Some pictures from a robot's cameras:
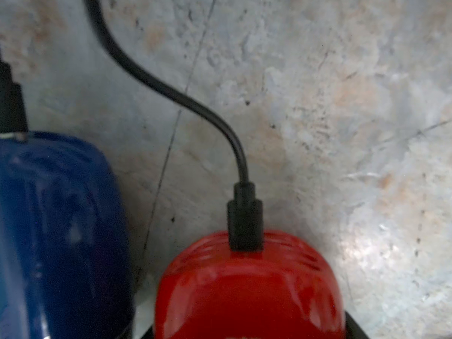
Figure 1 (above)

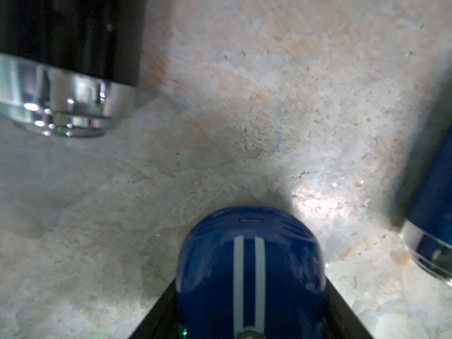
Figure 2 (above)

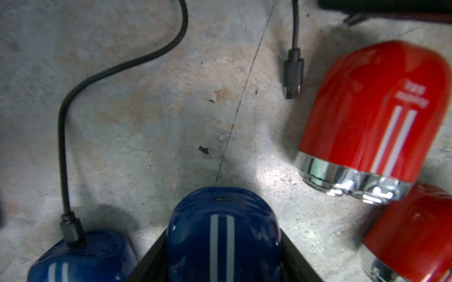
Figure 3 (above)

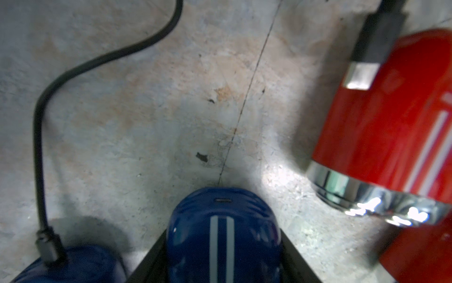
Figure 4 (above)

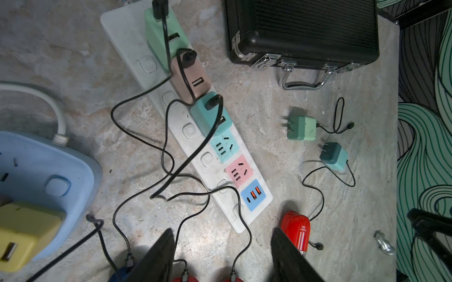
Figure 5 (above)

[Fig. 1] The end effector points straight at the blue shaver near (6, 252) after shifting 5.9 cm to the left and 4.6 cm up.
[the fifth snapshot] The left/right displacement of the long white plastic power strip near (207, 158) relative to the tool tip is 2.0 cm to the left.
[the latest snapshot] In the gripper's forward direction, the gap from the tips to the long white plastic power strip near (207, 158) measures 11.5 cm.
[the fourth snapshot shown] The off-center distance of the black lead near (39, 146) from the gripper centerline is 9.4 cm to the left.
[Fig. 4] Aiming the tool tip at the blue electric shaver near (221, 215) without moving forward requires 0.1 cm to the left and 3.4 cm up.
